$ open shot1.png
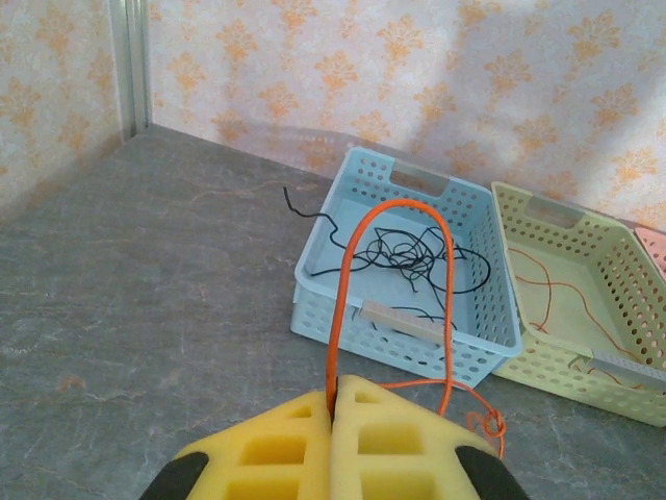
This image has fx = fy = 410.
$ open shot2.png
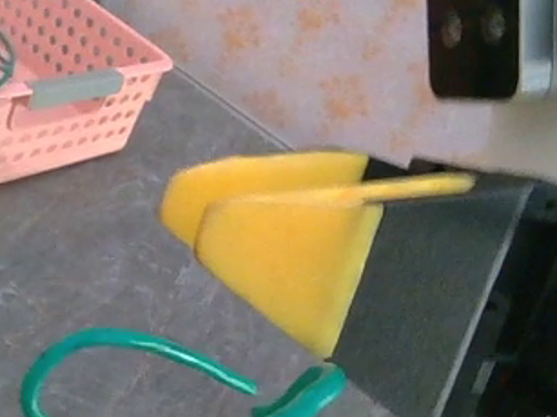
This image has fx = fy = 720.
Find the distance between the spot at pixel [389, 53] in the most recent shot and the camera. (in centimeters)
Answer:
72.1
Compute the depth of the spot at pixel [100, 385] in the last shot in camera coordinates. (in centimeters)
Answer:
36.3
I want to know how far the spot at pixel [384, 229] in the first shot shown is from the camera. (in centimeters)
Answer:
57.3
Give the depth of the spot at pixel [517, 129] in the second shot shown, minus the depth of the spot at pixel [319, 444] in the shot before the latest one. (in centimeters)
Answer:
14.1
